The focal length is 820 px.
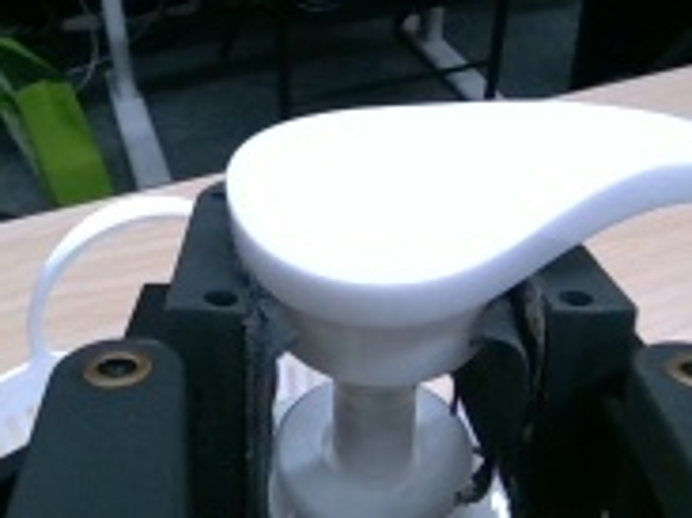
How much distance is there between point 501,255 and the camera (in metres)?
0.083

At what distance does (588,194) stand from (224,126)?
167.7 cm

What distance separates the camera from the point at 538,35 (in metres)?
2.068

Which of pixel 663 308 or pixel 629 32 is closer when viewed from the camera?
pixel 663 308

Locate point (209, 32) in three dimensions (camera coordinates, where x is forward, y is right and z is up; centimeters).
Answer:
(204.6, -34.8, 57.9)

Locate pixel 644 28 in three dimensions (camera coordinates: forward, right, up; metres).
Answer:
(1.699, 0.614, 0.477)

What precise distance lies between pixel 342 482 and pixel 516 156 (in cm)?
5.1

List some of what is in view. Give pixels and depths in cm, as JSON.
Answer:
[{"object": "collar", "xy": [364, 500], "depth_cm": 11.1}]

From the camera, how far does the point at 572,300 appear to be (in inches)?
3.38

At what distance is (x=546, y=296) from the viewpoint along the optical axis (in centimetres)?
8.4

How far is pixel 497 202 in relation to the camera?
0.282 feet

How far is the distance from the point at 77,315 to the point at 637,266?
32.4cm

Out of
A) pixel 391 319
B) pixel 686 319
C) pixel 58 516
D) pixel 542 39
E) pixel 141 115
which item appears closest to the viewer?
pixel 58 516

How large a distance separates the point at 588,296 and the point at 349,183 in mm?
27

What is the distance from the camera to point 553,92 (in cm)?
186.1

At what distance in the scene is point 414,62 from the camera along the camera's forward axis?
1874 millimetres

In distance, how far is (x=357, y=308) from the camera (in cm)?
8.1

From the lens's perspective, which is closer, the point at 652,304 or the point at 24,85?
the point at 652,304
